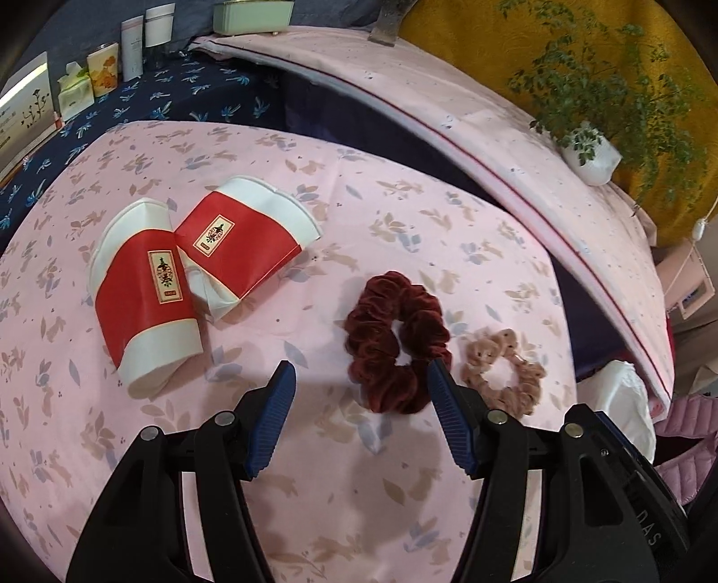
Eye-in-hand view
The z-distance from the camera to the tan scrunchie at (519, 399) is 0.170 meters.
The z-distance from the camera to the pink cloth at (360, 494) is 0.126 meters.
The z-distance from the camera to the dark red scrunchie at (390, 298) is 0.168 meters.
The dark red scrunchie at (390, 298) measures 0.065 meters across.
